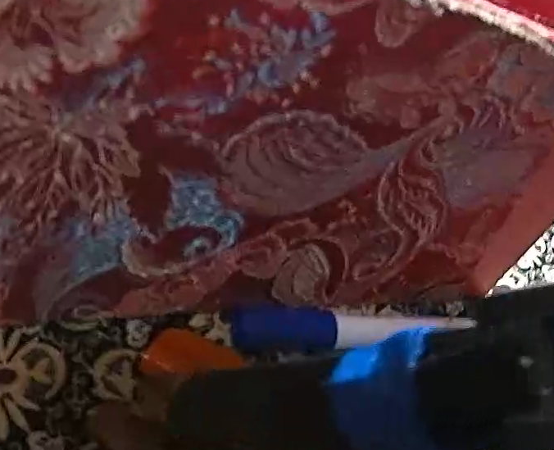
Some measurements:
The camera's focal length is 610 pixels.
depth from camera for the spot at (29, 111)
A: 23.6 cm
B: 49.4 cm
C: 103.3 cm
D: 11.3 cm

D

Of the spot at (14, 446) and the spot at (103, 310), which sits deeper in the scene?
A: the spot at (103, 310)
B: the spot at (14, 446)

A

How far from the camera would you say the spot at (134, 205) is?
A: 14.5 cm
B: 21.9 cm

A

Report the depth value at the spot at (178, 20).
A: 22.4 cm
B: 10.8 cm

B

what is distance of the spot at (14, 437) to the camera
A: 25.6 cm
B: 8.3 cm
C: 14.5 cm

C

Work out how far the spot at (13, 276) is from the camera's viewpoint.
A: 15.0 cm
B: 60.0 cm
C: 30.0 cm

A

